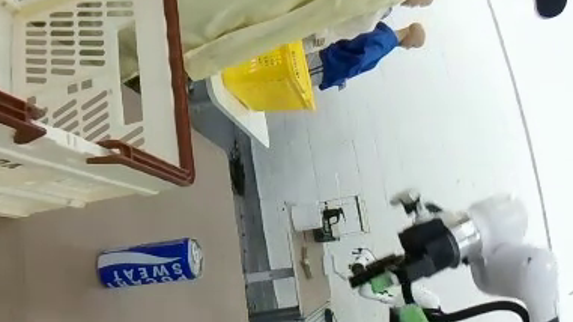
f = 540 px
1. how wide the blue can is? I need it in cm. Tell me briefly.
Maybe 5.0 cm.
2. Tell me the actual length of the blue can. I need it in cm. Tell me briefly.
around 13.4 cm
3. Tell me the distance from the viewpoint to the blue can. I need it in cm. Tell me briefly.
That's 66.8 cm.
